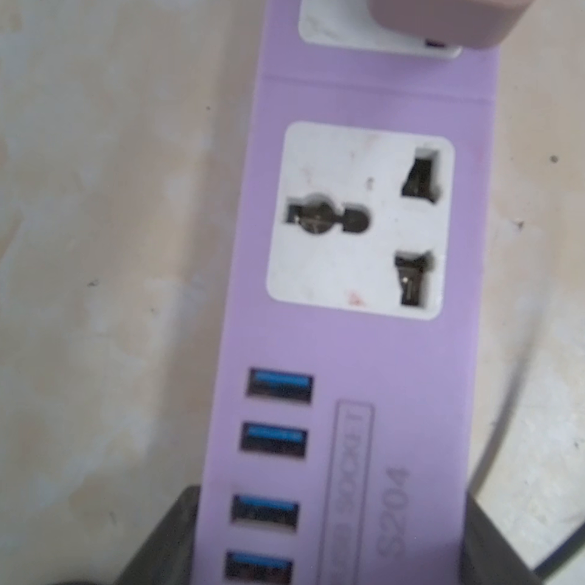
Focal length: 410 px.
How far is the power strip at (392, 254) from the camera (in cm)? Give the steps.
Actual size: about 4.4 cm
Edge pixels: (234, 240), (482, 263)
Apparent size = sqrt((482 - 234)^2 + (263 - 240)^2) = 249 px
Depth = focal length * actual size / apparent size = 410 * 4.4 / 249 = 7.2 cm
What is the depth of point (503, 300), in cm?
10.1
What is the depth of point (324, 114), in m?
0.075
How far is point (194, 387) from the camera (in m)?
0.099
